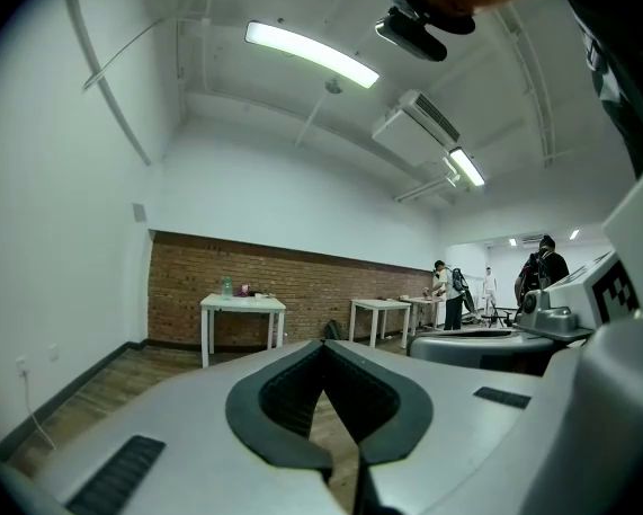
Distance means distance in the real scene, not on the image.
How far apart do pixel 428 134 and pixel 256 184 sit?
2303mm

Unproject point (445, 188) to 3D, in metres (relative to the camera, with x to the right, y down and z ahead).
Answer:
(2.857, -1.589, 3.278)

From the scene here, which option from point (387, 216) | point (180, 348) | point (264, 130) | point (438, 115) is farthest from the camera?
point (387, 216)

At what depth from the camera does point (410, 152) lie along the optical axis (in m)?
1.978

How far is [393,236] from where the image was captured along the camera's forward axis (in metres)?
3.224

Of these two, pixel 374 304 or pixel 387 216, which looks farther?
pixel 387 216

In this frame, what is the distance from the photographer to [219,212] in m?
1.876

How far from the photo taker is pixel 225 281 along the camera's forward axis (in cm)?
160.4

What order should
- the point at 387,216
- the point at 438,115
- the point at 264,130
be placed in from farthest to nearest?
the point at 387,216, the point at 264,130, the point at 438,115

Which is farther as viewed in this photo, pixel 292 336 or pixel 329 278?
pixel 329 278

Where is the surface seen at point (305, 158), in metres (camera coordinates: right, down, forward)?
(-0.249, -1.576, 2.477)

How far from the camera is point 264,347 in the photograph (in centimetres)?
209.8

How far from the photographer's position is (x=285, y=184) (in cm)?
229.8

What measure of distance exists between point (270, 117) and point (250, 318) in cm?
278.4

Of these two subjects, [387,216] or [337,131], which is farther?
[387,216]

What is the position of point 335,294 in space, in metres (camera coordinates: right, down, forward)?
(0.215, 0.593, 2.665)

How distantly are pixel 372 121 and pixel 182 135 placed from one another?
2.693 metres

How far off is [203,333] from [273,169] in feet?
7.218

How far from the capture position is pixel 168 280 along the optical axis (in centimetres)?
166.1

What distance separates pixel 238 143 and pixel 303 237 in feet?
5.438

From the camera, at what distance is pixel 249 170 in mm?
2075

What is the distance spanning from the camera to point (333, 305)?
2.643 metres

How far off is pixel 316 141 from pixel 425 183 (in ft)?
7.721
